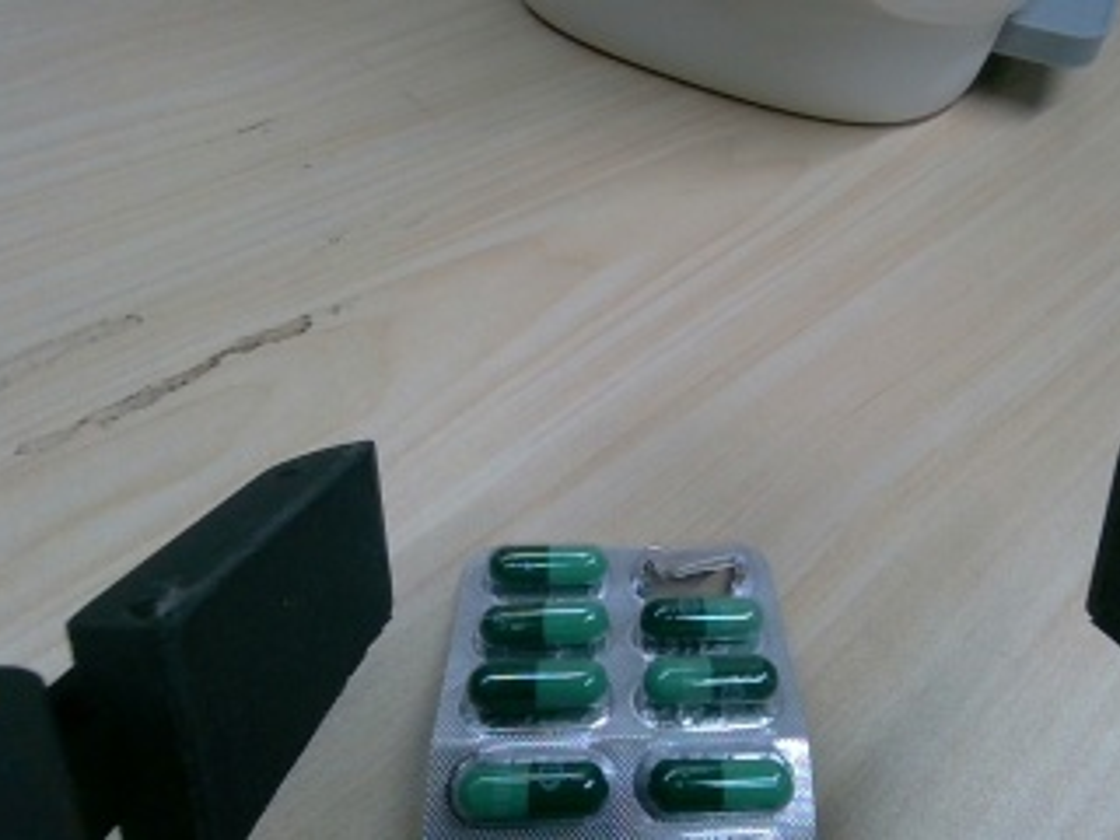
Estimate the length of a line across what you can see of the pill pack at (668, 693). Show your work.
Actual span ≈ 5.8 cm
Opposite edges: (442, 693), (796, 693)
Apparent span = 796 − 442 = 354 px
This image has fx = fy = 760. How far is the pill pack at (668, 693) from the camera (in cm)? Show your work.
Distance = focal length × actual span / apparent span = 760 × 5.8 / 354 = 12.5 cm
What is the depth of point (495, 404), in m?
0.171
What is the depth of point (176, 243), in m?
0.189
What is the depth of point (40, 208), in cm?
19.2
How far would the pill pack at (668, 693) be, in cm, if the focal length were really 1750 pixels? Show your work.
Distance = focal length × actual span / apparent span = 1750 × 5.8 / 354 = 28.7 cm
